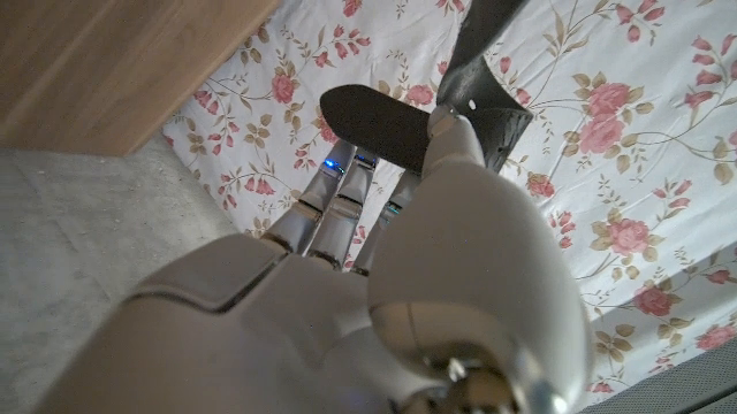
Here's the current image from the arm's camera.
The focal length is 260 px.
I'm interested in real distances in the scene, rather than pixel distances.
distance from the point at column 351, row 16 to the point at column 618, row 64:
42.6 cm.
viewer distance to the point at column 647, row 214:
40.4 cm.
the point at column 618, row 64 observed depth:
38.7 cm.
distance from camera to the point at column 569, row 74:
40.1 cm.
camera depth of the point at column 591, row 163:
41.1 cm.
